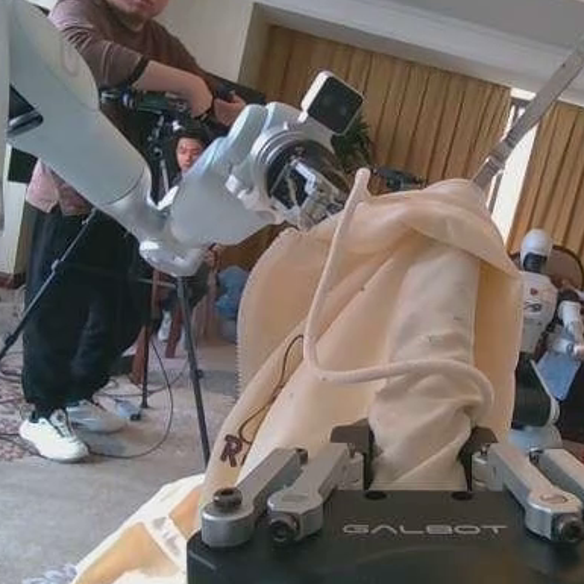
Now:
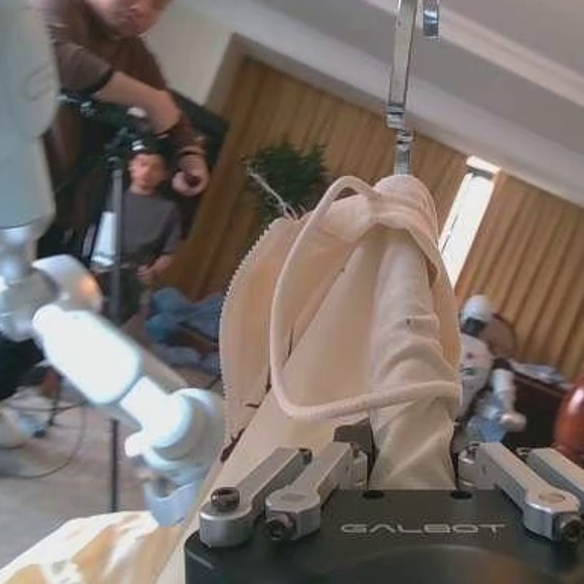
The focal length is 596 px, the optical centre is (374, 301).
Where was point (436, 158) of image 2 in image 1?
[476, 95]
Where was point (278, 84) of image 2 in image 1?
[307, 47]
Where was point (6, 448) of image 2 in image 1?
[109, 432]
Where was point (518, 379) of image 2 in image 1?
out of view
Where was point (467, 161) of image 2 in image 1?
[510, 93]
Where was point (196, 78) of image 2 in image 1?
[225, 54]
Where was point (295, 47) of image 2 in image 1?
[317, 7]
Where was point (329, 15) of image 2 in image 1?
out of view
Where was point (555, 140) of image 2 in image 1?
out of view
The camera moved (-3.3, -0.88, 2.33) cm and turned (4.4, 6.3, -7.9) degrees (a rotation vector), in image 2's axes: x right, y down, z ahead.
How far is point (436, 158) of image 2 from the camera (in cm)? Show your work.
Match in image 1: (476, 95)
Lens distortion: small
Without the rotation = (476, 95) rotated by (-4.4, -6.3, 7.9) degrees = (431, 158)
Parallax in x = 431 - 436 = -5 px, too small to triangulate
Depth by eye ~ 546.5 cm
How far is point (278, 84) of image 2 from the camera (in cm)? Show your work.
Match in image 1: (307, 47)
Lens distortion: small
Without the rotation = (307, 47) rotated by (-4.4, -6.3, 7.9) degrees = (275, 85)
Parallax in x = 275 - 278 = -3 px, too small to triangulate
Depth by eye ~ 516.6 cm
